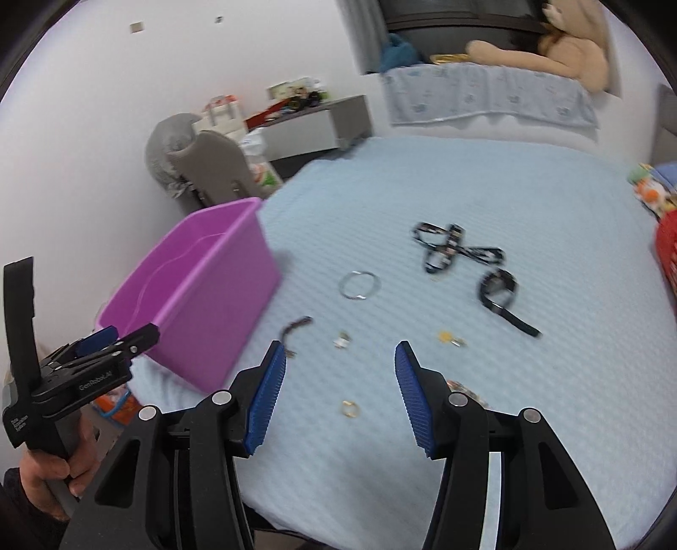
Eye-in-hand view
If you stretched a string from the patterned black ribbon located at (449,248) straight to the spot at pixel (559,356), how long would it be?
~28.6 cm.

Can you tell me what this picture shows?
A gripper with blue-tipped fingers is held over a bed with a pale blue cover, where small accessories lie scattered beside a purple tub.

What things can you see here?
I can see a purple tub, black patterned straps, a thin ring-shaped band, some small trinkets, a chair and a large plush toy.

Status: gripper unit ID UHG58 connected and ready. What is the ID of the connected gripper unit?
UHG58

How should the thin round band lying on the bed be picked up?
Gently pinch it by its rim.

